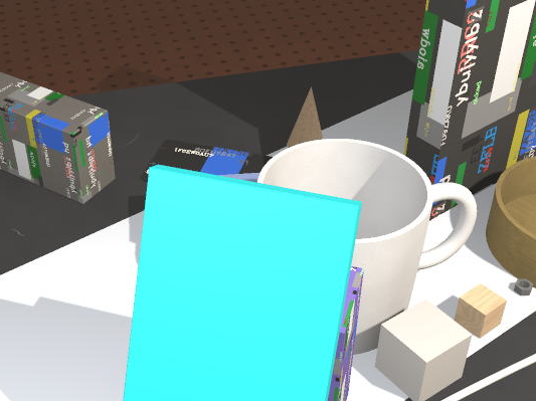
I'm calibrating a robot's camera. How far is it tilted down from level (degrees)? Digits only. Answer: 37
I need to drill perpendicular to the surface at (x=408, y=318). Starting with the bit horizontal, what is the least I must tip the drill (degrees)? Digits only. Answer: 90
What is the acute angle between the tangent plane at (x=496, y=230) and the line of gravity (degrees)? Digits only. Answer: 0
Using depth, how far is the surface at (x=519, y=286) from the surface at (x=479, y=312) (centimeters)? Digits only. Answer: 5.0
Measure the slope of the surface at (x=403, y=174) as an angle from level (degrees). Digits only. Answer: 89
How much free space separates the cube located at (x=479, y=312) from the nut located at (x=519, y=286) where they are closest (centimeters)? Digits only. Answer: 2.8
